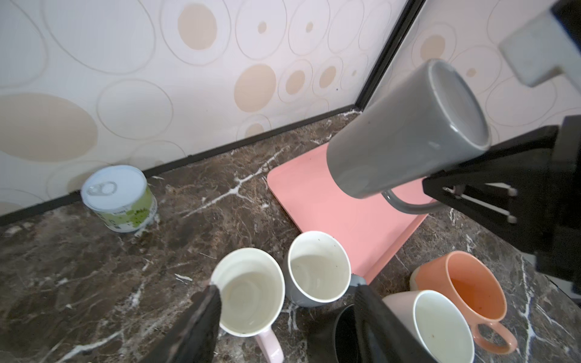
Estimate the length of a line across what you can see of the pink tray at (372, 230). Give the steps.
Actual size ≈ 27.9 cm
Edges: (287, 161), (397, 250)
Size in the image = √((397 - 287)² + (250 - 161)²) = 141 px
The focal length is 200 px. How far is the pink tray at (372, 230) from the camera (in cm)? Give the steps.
Depth = focal length × actual size / size in the image = 200 × 27.9 / 141 = 39.6 cm
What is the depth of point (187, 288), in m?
0.294
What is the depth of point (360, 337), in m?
0.088
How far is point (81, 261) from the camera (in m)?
0.283
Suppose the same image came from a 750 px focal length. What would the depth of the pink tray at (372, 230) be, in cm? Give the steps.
Depth = focal length × actual size / size in the image = 750 × 27.9 / 141 = 148.4 cm
